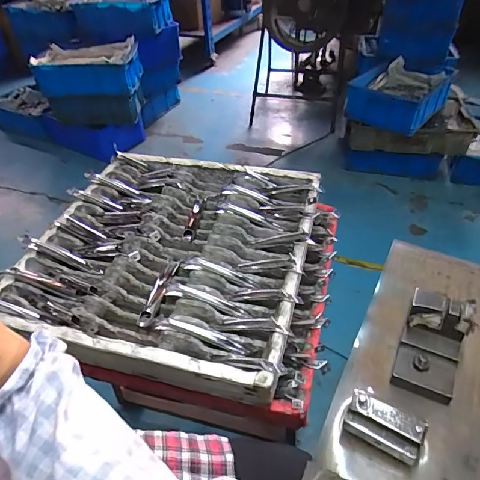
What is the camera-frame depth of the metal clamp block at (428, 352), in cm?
43.3
